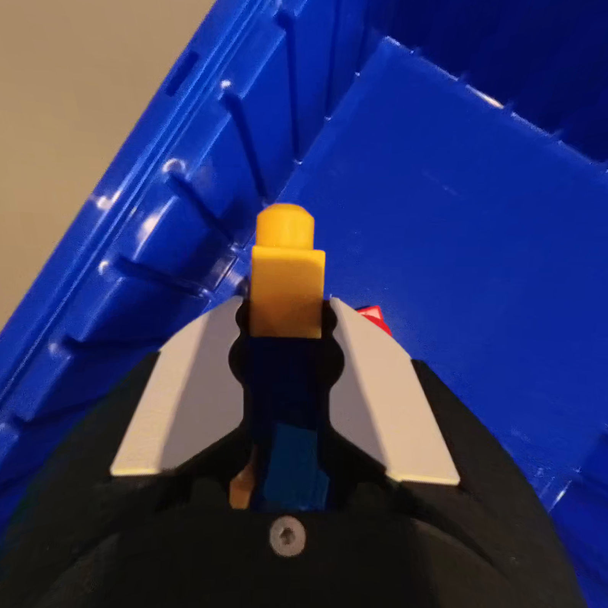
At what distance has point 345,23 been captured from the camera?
0.469 ft

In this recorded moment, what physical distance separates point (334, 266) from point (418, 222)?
5.6 cm

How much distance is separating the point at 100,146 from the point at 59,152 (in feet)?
0.089

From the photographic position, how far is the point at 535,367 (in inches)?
7.44

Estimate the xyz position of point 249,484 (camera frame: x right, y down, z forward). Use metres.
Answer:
(-0.029, 0.095, 0.154)

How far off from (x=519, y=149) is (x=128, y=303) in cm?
22.9

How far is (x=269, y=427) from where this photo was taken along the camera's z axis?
0.573 feet

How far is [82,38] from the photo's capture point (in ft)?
0.656

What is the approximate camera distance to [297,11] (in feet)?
0.351

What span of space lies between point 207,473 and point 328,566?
32 mm

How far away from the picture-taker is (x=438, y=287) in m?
0.192

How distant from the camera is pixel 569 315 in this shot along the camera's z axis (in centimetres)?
19.1

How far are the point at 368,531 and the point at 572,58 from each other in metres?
0.220

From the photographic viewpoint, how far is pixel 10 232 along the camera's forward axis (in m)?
0.192

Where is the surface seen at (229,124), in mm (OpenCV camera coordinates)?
(-26, -61, 108)

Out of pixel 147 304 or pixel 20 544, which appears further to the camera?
pixel 147 304

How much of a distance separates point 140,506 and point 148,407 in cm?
2.4

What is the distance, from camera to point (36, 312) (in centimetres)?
9.0

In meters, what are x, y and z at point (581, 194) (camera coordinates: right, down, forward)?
(0.161, -0.062, 0.196)

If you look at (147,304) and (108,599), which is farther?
(147,304)
